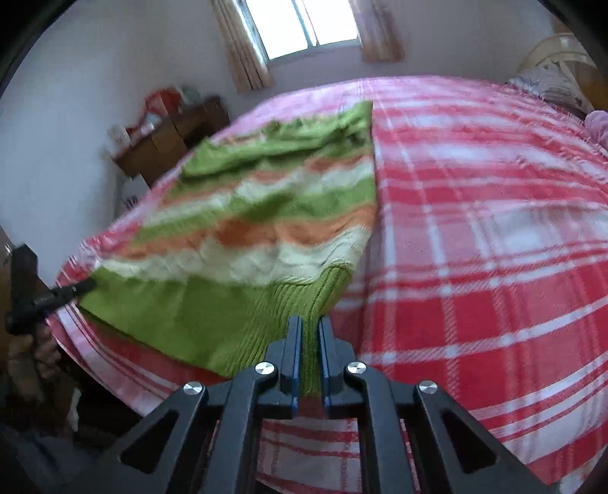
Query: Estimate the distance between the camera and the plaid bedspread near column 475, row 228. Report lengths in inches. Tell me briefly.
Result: Somewhere near 5.8 inches.
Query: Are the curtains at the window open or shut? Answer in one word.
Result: Open
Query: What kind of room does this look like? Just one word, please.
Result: Bedroom
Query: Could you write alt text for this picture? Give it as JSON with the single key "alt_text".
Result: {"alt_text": "A green, orange and cream striped knitted sweater lies on a red and white plaid bedspread, with black gripper jaws in the foreground."}
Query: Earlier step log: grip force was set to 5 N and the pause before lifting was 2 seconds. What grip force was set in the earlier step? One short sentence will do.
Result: The grip force was set to 5 N.
